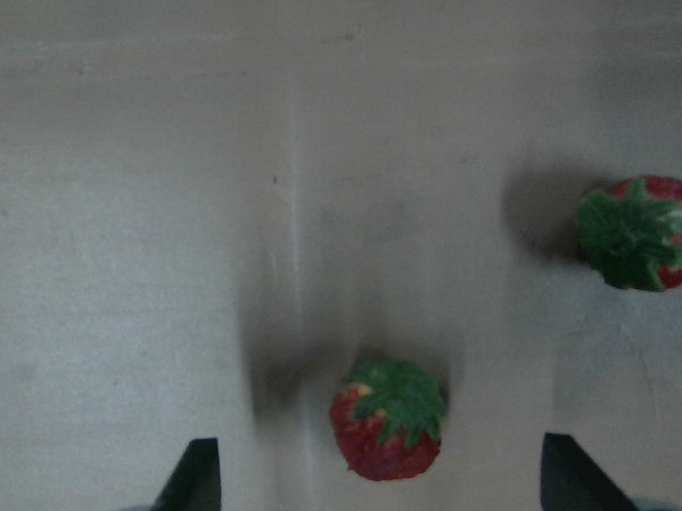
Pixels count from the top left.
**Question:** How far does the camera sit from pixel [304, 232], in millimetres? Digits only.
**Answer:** 156

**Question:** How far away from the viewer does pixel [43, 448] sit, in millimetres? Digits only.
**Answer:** 162

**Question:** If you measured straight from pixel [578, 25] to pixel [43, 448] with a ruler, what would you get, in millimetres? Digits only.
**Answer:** 204

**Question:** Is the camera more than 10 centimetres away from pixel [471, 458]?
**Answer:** Yes

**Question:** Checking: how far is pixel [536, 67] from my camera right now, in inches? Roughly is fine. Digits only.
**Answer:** 6

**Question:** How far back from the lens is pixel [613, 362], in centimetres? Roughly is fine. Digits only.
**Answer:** 16

